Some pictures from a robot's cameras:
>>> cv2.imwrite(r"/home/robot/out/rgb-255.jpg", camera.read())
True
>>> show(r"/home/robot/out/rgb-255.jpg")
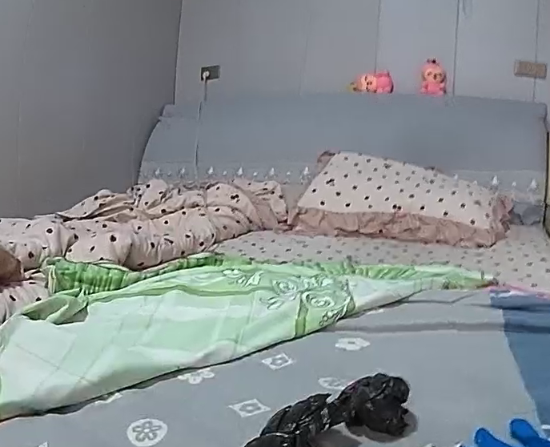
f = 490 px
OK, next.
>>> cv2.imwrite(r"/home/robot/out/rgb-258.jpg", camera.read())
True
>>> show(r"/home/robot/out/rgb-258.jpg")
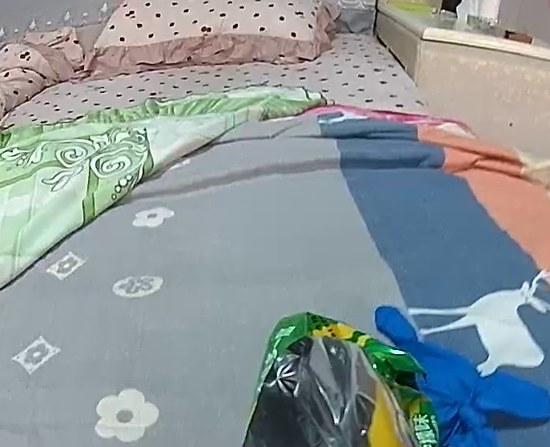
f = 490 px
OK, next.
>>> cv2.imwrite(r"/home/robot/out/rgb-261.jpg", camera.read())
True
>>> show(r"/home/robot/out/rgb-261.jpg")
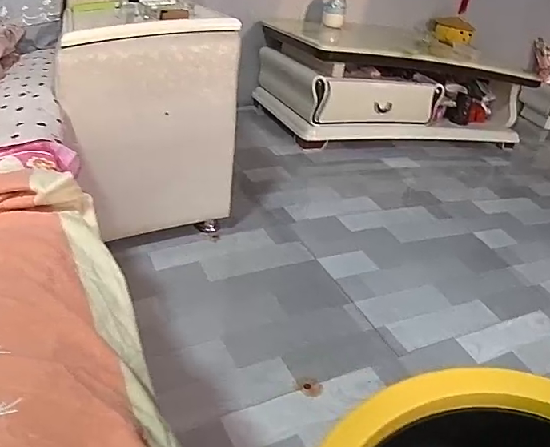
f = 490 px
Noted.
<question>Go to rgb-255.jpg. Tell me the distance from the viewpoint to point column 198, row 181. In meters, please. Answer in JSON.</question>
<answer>{"estimate_m": 2.43}</answer>
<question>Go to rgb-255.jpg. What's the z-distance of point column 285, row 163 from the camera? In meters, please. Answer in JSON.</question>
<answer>{"estimate_m": 2.29}</answer>
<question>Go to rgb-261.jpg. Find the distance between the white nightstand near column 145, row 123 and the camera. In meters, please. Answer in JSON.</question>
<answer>{"estimate_m": 1.21}</answer>
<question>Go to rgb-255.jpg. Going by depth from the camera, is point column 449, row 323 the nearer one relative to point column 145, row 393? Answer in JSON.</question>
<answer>{"estimate": false}</answer>
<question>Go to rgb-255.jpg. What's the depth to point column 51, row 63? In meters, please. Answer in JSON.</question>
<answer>{"estimate_m": 1.97}</answer>
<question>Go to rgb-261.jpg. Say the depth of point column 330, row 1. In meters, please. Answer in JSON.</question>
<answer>{"estimate_m": 2.27}</answer>
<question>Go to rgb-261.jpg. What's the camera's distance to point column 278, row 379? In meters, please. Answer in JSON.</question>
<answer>{"estimate_m": 0.99}</answer>
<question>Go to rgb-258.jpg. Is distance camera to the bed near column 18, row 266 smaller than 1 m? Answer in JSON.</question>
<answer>{"estimate": true}</answer>
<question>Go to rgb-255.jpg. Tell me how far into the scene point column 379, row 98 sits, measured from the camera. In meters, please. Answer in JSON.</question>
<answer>{"estimate_m": 2.33}</answer>
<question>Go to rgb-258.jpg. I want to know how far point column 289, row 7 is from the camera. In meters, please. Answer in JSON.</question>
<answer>{"estimate_m": 1.54}</answer>
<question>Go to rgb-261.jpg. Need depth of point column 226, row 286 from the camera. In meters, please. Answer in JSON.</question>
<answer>{"estimate_m": 1.25}</answer>
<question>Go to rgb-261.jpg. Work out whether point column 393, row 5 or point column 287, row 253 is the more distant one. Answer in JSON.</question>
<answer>{"estimate": "point column 393, row 5"}</answer>
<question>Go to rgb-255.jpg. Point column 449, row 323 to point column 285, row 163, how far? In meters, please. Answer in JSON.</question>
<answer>{"estimate_m": 1.64}</answer>
